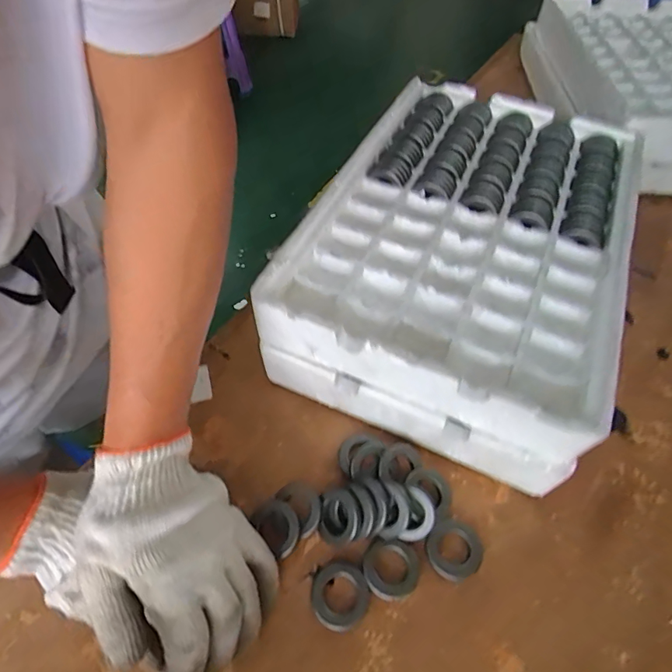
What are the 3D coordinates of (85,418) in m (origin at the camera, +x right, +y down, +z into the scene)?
(-0.270, 0.089, 0.480)

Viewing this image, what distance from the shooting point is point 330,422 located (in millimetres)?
435

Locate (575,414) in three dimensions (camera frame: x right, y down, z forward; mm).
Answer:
(168, 55, 313)

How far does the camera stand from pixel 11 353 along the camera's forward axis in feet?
1.17

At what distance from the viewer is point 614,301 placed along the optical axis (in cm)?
39.3

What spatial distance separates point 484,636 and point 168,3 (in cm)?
43.9

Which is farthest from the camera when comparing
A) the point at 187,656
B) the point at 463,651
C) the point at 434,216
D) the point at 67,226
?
the point at 434,216

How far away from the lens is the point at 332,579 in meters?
0.35

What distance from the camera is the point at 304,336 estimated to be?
36.9 cm

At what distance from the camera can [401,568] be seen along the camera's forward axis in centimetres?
35.3

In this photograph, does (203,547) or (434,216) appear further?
(434,216)

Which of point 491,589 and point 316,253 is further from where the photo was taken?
point 316,253

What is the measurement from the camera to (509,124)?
1.759 ft

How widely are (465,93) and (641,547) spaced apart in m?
0.56

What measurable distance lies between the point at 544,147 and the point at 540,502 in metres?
0.45

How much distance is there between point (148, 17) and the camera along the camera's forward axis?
0.20m

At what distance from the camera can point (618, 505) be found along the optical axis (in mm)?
388

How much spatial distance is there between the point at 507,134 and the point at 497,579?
0.48 m

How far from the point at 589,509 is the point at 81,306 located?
49.6 cm

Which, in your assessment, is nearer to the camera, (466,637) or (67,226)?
(466,637)

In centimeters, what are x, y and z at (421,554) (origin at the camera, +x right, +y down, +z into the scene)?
(6.9, 17.7, 36.1)

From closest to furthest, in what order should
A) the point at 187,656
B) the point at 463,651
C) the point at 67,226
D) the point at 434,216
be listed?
the point at 187,656, the point at 463,651, the point at 67,226, the point at 434,216
